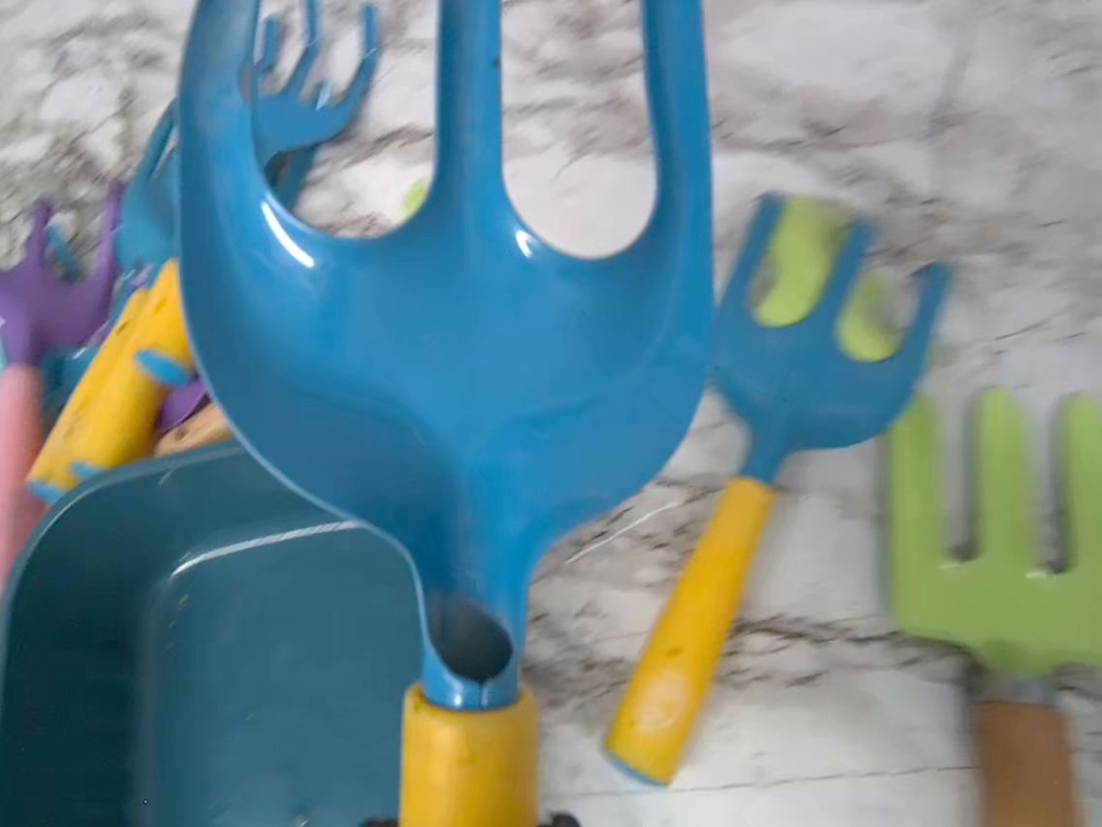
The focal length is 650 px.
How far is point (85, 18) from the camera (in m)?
0.425
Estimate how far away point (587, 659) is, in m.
0.250
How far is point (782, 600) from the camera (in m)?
0.241
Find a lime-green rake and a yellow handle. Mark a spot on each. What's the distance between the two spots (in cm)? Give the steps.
Lime-green rake: at (1031, 617), depth ≈ 21.5 cm
Yellow handle: at (677, 666), depth ≈ 21.7 cm
Difference in the image plane ≈ 11.8 cm
Depth difference = 21.7 − 21.5 = 0.2 cm
Straight-line distance = √(difference in the image plane² + depth difference²) = √(11.8² + 0.2²) = 11.8 cm
